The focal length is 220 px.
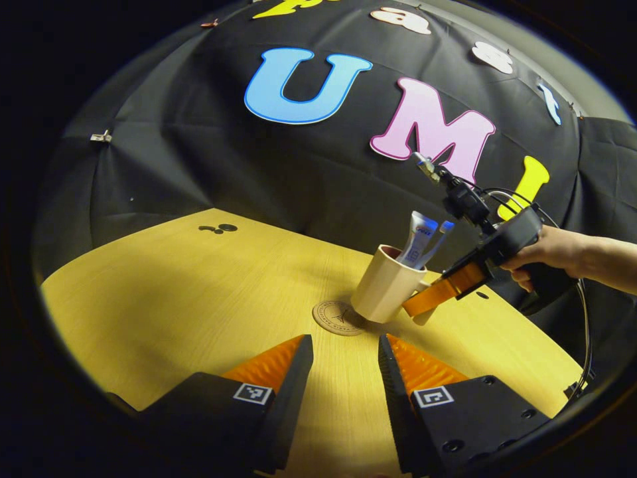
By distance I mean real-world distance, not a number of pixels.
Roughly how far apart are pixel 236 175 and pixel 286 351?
1.937 feet

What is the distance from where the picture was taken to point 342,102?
0.46m

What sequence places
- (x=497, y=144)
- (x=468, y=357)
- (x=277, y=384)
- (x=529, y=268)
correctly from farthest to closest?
(x=497, y=144)
(x=468, y=357)
(x=529, y=268)
(x=277, y=384)

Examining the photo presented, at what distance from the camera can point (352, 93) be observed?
44.5cm

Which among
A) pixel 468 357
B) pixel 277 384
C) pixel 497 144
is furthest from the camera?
pixel 497 144

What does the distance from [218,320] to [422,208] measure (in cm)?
59.1

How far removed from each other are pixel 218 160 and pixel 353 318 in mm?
587

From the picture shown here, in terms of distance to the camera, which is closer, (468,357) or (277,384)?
(277,384)

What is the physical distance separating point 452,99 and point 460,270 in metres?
0.60

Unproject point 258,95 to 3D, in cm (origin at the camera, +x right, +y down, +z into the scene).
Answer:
(-18.5, -44.2, 44.2)

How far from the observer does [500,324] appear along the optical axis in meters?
0.36

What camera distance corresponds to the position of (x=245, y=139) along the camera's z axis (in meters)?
0.51

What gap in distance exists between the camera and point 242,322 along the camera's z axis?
0.798ft

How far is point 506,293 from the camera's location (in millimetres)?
653

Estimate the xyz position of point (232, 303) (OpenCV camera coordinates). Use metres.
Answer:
(-0.126, 0.101, 0.275)

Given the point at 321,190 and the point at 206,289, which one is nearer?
the point at 206,289

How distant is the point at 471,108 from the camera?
408 millimetres

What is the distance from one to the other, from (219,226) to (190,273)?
25.0cm

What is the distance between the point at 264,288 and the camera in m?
0.34

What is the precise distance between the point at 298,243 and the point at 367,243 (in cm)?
22.3

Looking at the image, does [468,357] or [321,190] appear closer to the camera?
[468,357]

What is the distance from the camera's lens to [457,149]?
47.5 centimetres

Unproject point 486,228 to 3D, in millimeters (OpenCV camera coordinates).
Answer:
(217, -18, 214)
